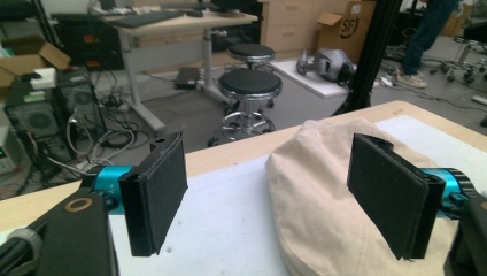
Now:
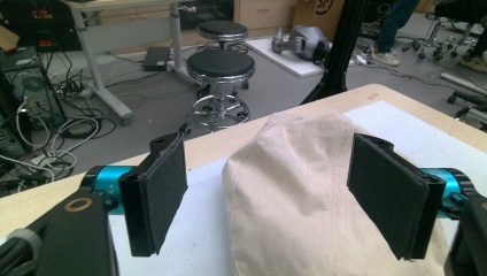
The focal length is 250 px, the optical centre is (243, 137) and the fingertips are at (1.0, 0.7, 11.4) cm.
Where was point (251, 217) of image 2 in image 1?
[294, 195]
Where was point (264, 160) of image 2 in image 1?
[302, 154]
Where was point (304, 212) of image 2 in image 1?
[337, 197]
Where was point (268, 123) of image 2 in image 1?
[302, 128]
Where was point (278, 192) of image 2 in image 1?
[314, 180]
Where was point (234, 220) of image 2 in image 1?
[279, 198]
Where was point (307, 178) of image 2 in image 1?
[338, 170]
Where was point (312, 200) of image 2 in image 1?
[343, 188]
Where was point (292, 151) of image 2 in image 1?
[325, 149]
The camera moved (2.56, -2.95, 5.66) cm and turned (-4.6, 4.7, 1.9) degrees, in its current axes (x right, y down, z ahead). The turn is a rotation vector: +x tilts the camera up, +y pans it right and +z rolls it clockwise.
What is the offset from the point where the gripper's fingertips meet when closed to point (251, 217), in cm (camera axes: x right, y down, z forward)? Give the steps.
Same point in image 1: (294, 195)
Lens distortion: small
Without the rotation = (294, 195) rotated by (4.6, -4.7, -1.9) degrees = (274, 172)
Disparity in y = 172 - 217 = -45 px
Pixels from centre = 172 - 137 = 35 px
Depth = (focal length * move down - pixels from centre * move ahead) / disparity = (250 * (-2.95) - 35 * 5.66) / (-45) = (-737.5 - 198.1) / (-45) = -935.6 / (-45) = 20.8 cm
Right of the camera = (x - centre x) * depth / focal length = (251 - 243) * 20.8 / 250 = 0.7 cm
Down from the camera = (y - centre y) * depth / focal length = (217 - 137) * 20.8 / 250 = 6.7 cm
Offset = (right, down, depth) - fingertips = (0.7, 6.7, 20.8) - (1.0, 0.7, 11.4) = (-0.3, 6.0, 9.4) cm
Is that point where the fingertips would close? no
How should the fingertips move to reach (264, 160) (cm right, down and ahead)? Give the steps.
Same point in image 1: (302, 154)
Lens distortion: small
Without the rotation = (302, 154) rotated by (4.6, -4.7, -1.9) degrees = (281, 132)
Disparity in y = 132 - 160 = -28 px
Pixels from centre = 132 - 137 = -5 px
Depth = (focal length * move down - pixels from centre * move ahead) / disparity = (250 * (-2.95) - (-5) * 5.66) / (-28) = (-737.5 - (-28.3)) / (-28) = -709.2 / (-28) = 25.3 cm
Right of the camera = (x - centre x) * depth / focal length = (264 - 243) * 25.3 / 250 = 2.1 cm
Down from the camera = (y - centre y) * depth / focal length = (160 - 137) * 25.3 / 250 = 2.3 cm
Offset = (right, down, depth) - fingertips = (2.1, 2.3, 25.3) - (1.0, 0.7, 11.4) = (1.1, 1.6, 13.9) cm
Is that point where the fingertips would close? no
